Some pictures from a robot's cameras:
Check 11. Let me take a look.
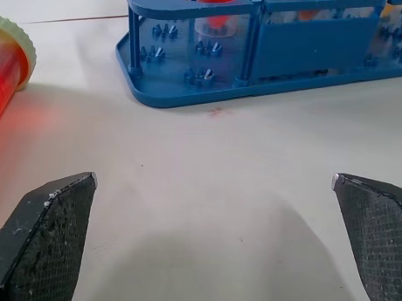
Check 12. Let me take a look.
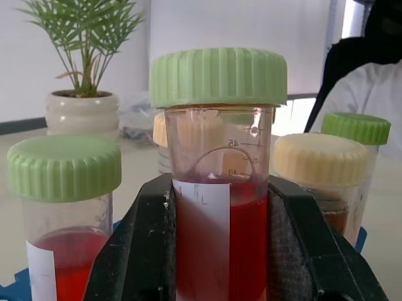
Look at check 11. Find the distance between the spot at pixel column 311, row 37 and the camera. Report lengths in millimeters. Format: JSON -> {"answer_mm": 170}
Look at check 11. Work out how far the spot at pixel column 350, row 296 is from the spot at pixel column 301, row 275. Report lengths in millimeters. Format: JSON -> {"answer_mm": 14}
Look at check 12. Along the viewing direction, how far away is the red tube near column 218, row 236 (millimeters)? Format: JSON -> {"answer_mm": 77}
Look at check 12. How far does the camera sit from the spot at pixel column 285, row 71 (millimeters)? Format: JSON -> {"answer_mm": 80}
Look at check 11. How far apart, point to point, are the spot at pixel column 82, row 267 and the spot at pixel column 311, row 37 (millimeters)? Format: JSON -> {"answer_mm": 143}
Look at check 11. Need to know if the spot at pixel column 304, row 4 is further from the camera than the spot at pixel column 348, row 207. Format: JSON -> {"answer": true}
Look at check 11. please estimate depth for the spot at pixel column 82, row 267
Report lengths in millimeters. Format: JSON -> {"answer_mm": 97}
